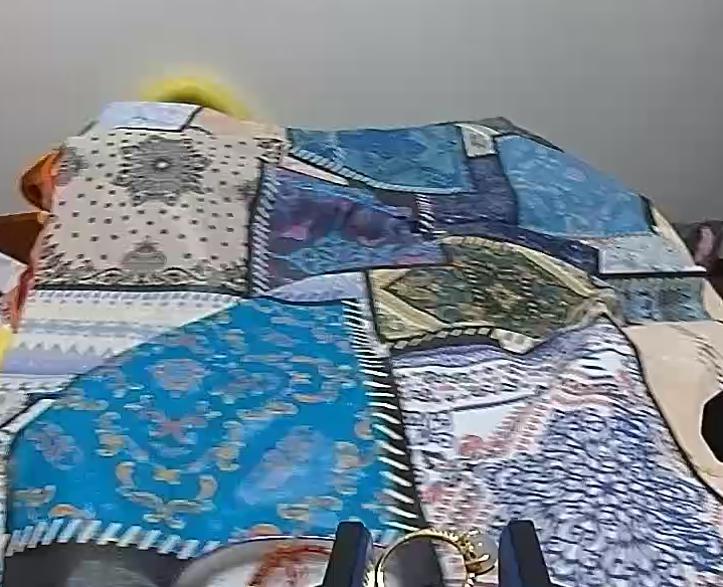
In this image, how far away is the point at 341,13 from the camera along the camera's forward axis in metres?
1.38

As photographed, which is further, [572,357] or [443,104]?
[443,104]

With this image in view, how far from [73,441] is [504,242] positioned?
1.466 feet

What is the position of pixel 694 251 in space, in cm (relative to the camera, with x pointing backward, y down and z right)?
(-156.3, -14.4, 92.6)

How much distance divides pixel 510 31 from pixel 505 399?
1.35 m

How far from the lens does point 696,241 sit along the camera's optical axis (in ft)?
5.17

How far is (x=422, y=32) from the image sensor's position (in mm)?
1433

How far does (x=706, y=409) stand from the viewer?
0.12 metres

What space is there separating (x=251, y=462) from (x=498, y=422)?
14.6 cm

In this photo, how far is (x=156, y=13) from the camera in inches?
50.83

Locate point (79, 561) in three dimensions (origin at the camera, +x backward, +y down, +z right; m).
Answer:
(-0.248, 0.118, -0.136)

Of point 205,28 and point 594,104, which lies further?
point 594,104

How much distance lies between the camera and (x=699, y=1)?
145.0cm

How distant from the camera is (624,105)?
63.57 inches

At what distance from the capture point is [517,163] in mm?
847

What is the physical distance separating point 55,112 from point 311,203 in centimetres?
102.2

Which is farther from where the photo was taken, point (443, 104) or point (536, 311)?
point (443, 104)

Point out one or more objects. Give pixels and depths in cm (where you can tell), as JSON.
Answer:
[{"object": "patchwork bedspread", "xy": [237, 403], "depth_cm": 35.4}, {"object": "gold ring", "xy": [428, 576]}]
